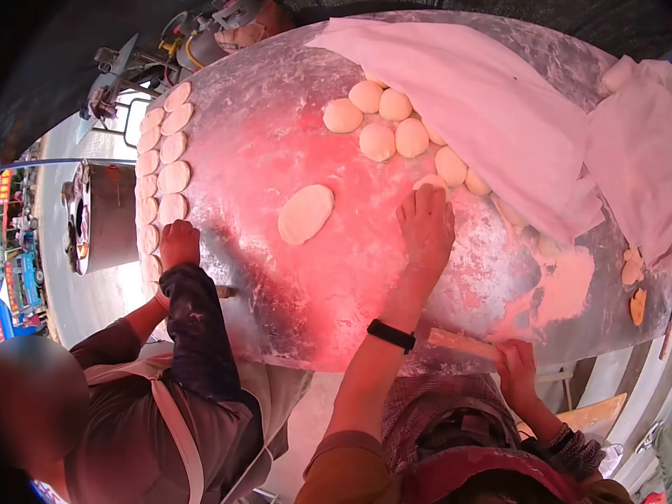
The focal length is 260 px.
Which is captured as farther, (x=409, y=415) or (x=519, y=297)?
(x=409, y=415)

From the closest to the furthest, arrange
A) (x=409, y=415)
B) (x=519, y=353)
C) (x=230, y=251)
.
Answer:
1. (x=519, y=353)
2. (x=409, y=415)
3. (x=230, y=251)

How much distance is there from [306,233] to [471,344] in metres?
0.352

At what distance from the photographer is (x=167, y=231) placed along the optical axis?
477 mm

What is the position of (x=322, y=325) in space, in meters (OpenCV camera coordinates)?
(-0.028, 0.144, 0.493)

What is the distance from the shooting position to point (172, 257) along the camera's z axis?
0.452 metres

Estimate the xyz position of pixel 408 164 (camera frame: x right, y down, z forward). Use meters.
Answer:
(0.126, -0.157, 0.427)

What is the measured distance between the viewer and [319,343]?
49.9 cm

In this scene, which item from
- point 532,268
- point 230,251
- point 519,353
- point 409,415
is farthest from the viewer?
point 230,251

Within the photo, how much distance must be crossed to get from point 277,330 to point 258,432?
10.33 inches

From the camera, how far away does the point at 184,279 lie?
414 mm

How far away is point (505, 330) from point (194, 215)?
739mm

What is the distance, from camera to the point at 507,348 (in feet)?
1.094

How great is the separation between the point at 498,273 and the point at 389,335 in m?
0.236

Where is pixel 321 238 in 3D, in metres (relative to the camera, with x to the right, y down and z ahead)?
(-0.026, -0.025, 0.481)

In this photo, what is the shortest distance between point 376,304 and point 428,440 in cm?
28.3

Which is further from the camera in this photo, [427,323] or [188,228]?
[188,228]

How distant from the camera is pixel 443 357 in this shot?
0.427 meters

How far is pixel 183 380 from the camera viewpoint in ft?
0.965

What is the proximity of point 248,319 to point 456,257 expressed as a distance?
1.501 ft

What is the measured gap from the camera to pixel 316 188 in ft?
1.518

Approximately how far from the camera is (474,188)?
0.381 m
